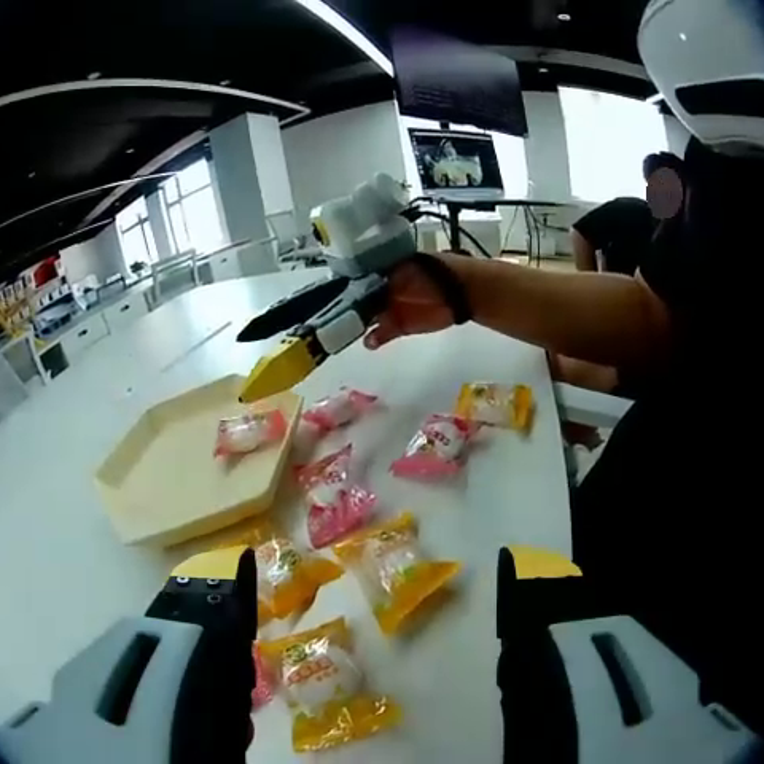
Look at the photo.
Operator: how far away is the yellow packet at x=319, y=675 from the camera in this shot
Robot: 108 mm
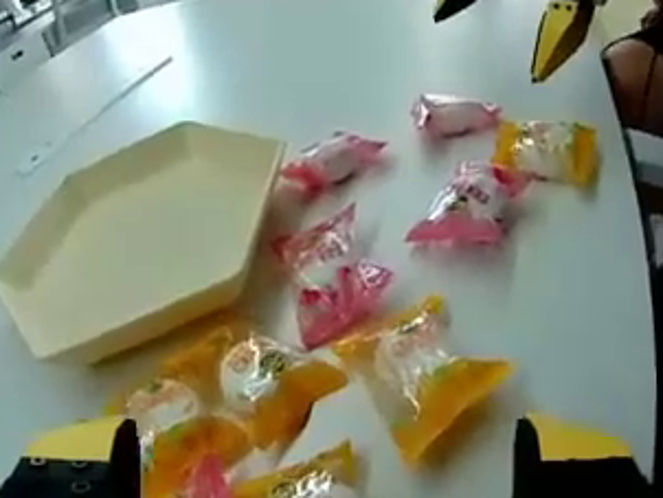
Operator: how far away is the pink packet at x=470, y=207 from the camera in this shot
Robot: 223 mm
